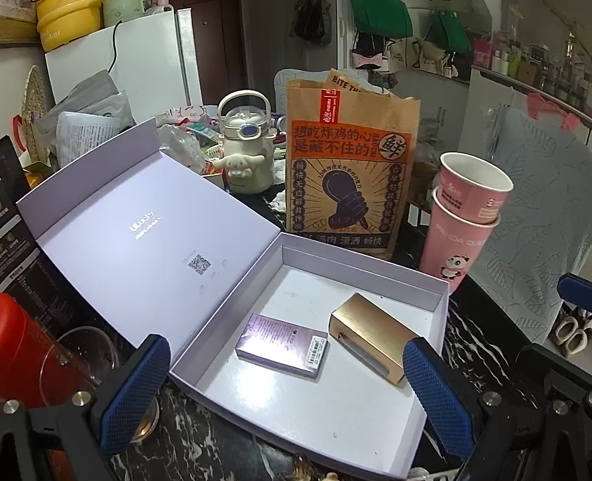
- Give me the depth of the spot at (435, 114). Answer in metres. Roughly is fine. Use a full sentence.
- The depth of the spot at (435, 114) is 1.88 metres.
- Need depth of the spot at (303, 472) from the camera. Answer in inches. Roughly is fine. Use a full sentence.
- The z-distance from the camera to the spot at (303, 472) is 7 inches.
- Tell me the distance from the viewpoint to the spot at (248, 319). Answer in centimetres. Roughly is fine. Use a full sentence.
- The distance between the lens and the spot at (248, 319) is 33 centimetres.
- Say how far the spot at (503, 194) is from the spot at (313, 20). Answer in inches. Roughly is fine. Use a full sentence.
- The segment joining the spot at (503, 194) and the spot at (313, 20) has a length of 83 inches.
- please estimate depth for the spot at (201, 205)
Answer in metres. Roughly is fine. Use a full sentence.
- The camera is separated from the spot at (201, 205) by 0.34 metres.
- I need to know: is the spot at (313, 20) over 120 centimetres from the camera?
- Yes
